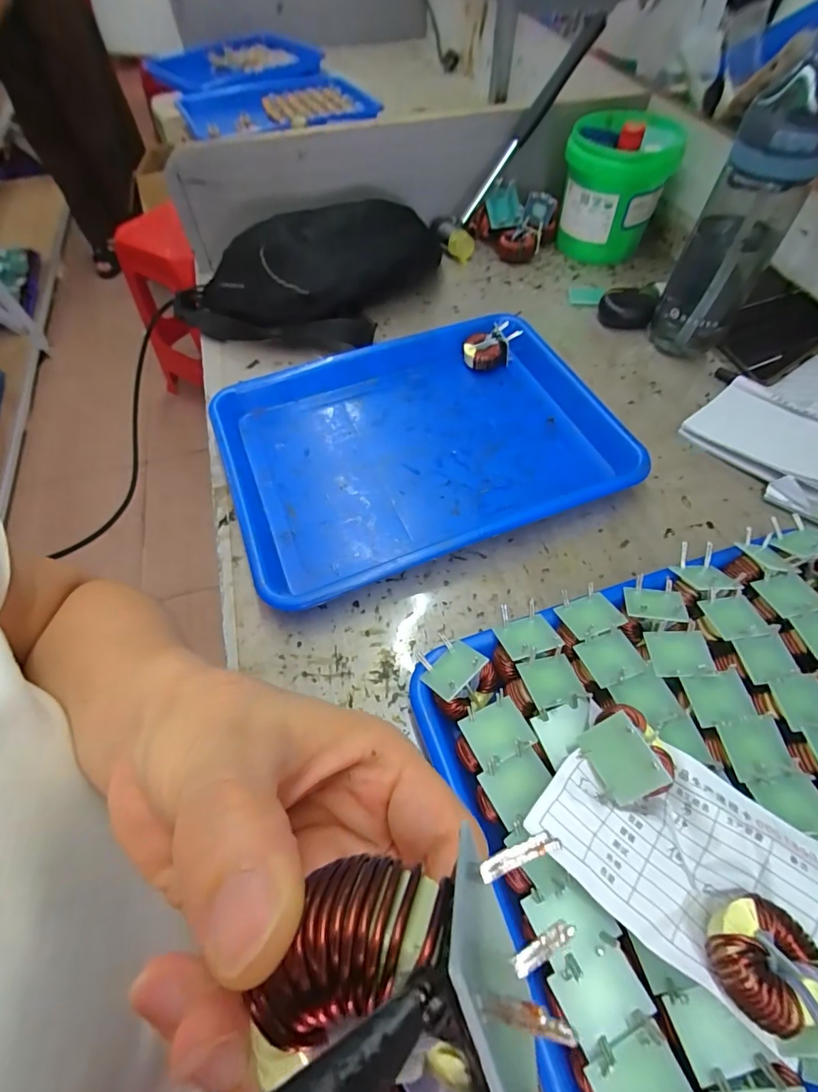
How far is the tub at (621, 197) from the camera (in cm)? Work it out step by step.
Edge pixels: (614, 108), (614, 266)
Real span ≈ 19.1 cm
Apparent span = 266 - 108 = 158 px
Focal length ≈ 460 px
Distance from the camera = focal length · real span / apparent span = 460 · 19.1 / 158 = 55.6 cm
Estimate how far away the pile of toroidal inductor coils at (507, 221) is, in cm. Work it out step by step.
Edge pixels: (548, 193), (503, 261)
Real span ≈ 10.5 cm
Apparent span = √((548 - 503)² + (261 - 193)²) = 82 px
Distance from the camera = focal length · real span / apparent span = 460 · 10.5 / 82 = 58.9 cm
